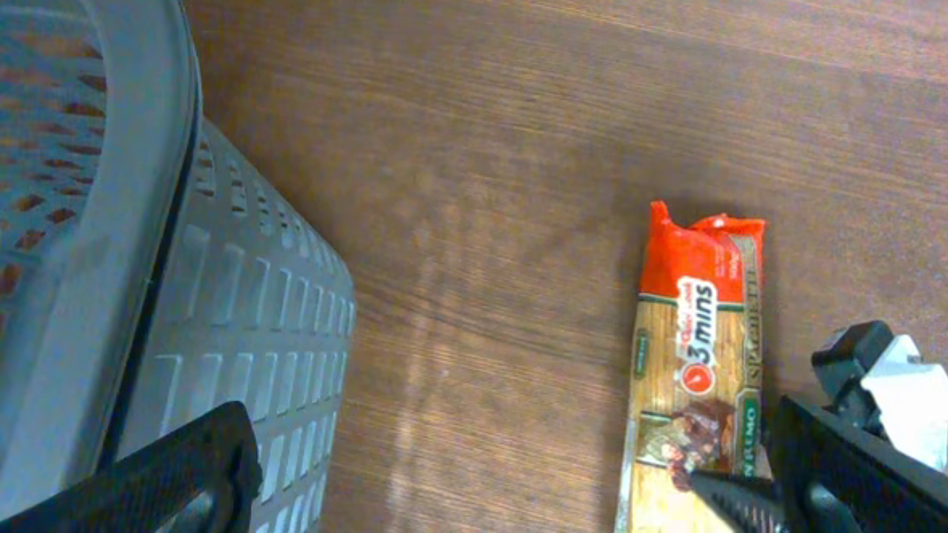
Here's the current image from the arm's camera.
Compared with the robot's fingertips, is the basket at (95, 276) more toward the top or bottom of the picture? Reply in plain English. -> The basket at (95, 276) is closer to the top edge than the robot's fingertips.
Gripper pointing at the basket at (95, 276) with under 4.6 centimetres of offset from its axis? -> no
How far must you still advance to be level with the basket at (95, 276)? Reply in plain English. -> In the gripper's forward direction, the gap from the tips to the basket at (95, 276) measures 0.029 metres.
